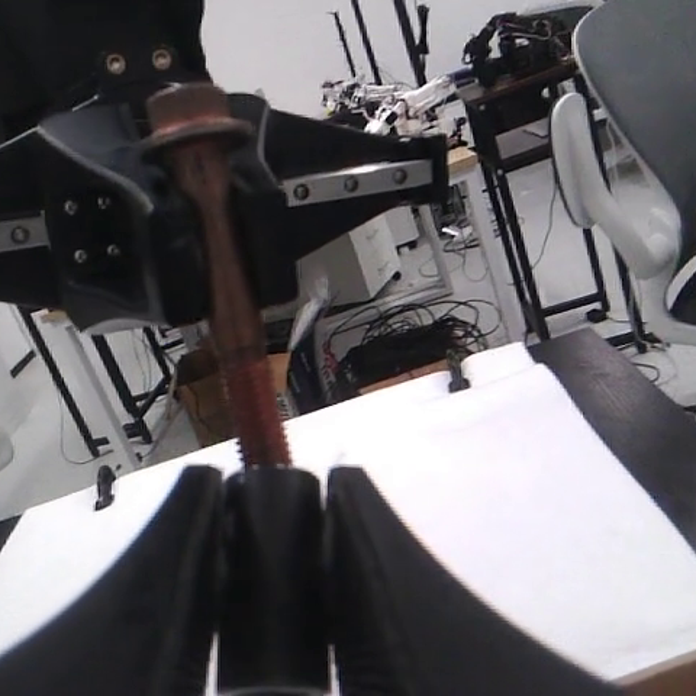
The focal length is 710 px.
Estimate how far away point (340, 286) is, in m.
3.341
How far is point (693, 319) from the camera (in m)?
1.432
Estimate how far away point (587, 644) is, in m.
0.412
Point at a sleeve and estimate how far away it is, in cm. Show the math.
Location: (274, 589)
Endpoints: (225, 581), (324, 581)
Size in the image = 324 - 225 = 99 px
Physical size ≈ 1.5 cm
Distance from the camera = focal length · physical size / size in the image = 710 · 1.5 / 99 = 10.8 cm
